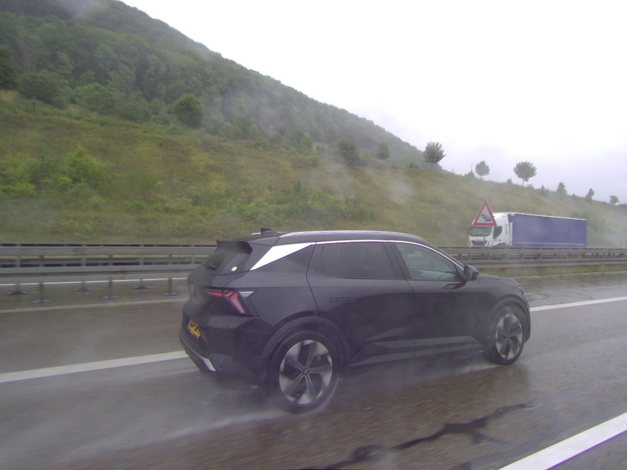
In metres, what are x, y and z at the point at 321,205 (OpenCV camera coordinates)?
(0.93, -3.02, 41.56)

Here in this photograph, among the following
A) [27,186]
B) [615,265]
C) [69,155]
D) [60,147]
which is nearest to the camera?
[615,265]

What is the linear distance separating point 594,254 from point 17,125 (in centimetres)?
5433

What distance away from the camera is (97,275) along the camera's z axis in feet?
8.99

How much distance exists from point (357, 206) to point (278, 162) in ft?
52.9

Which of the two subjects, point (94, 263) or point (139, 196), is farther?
point (139, 196)

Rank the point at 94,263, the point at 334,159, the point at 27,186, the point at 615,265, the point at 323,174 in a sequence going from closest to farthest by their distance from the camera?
the point at 94,263
the point at 615,265
the point at 27,186
the point at 323,174
the point at 334,159

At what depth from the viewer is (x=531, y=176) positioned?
14566 mm

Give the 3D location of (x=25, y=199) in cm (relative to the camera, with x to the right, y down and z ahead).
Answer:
(-2175, -255, 2985)

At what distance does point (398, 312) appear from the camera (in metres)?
3.84

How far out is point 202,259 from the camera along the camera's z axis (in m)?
3.11

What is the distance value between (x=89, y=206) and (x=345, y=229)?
76.4 ft

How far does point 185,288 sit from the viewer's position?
9.80ft

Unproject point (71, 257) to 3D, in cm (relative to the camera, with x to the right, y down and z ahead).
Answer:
(-631, 57, 1026)

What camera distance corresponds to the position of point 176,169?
43775mm

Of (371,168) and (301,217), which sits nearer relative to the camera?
(301,217)

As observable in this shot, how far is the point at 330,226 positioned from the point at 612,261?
2463cm

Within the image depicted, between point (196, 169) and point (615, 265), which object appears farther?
point (196, 169)

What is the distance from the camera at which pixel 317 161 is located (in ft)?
203

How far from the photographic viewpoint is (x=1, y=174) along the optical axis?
1262 inches

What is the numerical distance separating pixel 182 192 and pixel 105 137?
15533mm

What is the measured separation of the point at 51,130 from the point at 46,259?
4288 cm

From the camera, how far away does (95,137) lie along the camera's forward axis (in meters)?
44.7
